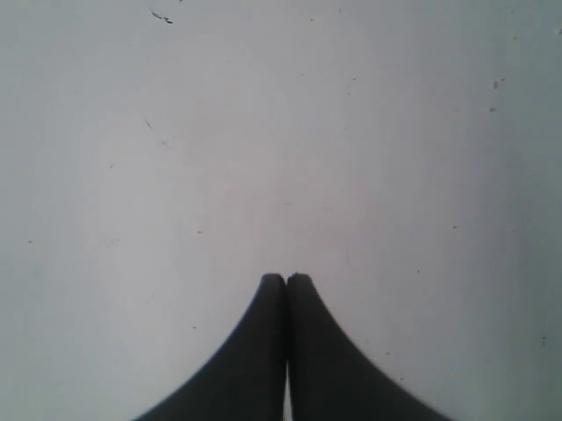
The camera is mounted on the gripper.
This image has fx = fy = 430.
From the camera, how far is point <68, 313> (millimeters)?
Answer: approx. 278 mm
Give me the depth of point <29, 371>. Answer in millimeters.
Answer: approx. 277 mm
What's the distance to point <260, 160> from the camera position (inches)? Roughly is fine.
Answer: approx. 11 in
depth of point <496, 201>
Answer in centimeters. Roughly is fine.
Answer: approx. 28 cm
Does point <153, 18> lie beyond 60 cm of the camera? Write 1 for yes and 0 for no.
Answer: 0
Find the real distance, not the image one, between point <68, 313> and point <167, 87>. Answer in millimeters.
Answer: approx. 159 mm
